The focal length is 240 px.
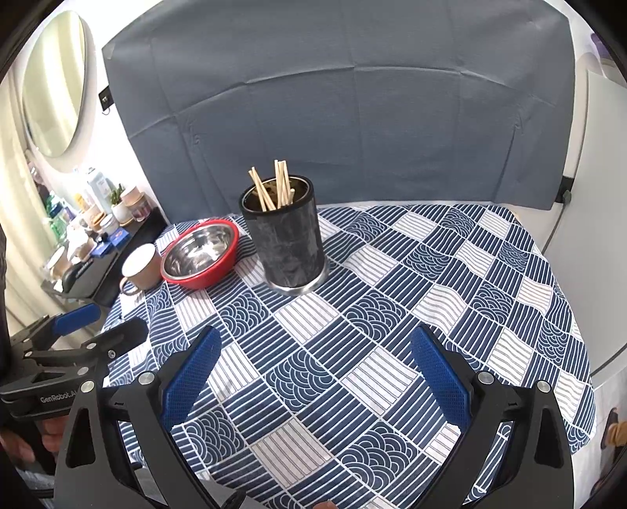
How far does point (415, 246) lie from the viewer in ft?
1.41

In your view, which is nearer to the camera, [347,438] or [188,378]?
[188,378]

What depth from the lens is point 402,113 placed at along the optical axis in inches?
14.78

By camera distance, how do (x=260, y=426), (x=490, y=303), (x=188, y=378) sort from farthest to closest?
(x=490, y=303)
(x=260, y=426)
(x=188, y=378)

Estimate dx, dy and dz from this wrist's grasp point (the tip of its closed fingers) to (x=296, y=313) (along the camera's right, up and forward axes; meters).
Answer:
(-0.025, -0.042, 0.239)

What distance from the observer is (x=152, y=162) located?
49.7 centimetres

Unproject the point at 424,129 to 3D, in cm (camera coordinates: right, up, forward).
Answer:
(22.5, 26.5, 38.9)

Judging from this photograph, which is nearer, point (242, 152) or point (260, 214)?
point (260, 214)

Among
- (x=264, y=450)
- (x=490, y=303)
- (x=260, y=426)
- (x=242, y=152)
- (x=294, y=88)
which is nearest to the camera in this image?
(x=264, y=450)

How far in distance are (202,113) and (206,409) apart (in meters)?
0.55

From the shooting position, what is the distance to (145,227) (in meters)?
0.56

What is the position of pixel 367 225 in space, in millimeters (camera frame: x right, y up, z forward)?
(115, 77, 491)

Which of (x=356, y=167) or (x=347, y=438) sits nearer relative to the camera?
(x=347, y=438)

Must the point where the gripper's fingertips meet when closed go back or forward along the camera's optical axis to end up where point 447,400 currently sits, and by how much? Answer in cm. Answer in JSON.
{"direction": "back", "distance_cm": 5.8}

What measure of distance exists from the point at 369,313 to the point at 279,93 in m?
0.42

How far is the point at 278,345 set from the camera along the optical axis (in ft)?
1.10

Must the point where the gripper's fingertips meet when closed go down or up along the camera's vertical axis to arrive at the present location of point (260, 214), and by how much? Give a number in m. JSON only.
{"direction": "up", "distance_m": 0.096}

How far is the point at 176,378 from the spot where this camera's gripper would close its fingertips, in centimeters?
7.8

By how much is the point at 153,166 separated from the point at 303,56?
467 millimetres

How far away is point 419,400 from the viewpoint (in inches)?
9.56

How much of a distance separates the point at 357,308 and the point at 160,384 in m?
0.32

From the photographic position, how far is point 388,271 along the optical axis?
400mm

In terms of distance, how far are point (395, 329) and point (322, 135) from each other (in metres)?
0.38

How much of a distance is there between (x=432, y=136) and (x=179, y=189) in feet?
2.06

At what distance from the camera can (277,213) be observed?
0.956 feet

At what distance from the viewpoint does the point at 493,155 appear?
387 millimetres

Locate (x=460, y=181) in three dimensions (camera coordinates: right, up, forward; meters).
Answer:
(0.342, 0.187, 0.456)
